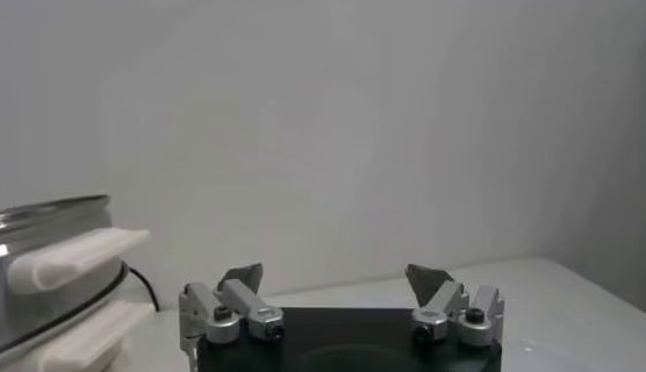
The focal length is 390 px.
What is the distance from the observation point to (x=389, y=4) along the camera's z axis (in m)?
0.562

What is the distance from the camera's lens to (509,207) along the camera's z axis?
601mm

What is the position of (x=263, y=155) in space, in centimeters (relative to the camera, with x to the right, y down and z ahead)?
(-9.4, -4.8, 60.4)

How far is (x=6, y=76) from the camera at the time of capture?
0.608 meters

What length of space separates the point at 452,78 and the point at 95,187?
23.29 inches

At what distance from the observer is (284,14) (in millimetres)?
574

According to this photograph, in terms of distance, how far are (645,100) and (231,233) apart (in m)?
0.660

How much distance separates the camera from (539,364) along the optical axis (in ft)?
1.164

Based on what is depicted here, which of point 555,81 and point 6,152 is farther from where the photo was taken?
point 6,152

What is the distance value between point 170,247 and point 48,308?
39.1cm

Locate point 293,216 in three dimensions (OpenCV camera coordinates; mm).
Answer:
(-47, 49, 614)

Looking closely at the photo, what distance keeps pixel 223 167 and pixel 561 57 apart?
53.6 centimetres

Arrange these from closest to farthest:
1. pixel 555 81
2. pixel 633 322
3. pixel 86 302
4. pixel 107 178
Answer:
pixel 86 302, pixel 633 322, pixel 555 81, pixel 107 178

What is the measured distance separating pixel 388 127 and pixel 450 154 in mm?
103

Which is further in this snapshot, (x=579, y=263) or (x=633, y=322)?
(x=579, y=263)

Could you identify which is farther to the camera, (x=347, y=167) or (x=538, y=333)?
(x=347, y=167)

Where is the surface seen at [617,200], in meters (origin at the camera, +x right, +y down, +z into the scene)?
(0.454, 0.022, 0.595)

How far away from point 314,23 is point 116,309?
461mm

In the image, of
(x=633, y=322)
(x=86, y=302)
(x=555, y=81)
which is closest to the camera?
(x=86, y=302)

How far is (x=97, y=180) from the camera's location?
0.623 m

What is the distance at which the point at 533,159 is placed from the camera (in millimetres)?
590

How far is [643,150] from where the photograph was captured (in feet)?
1.914

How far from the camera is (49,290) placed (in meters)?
0.234
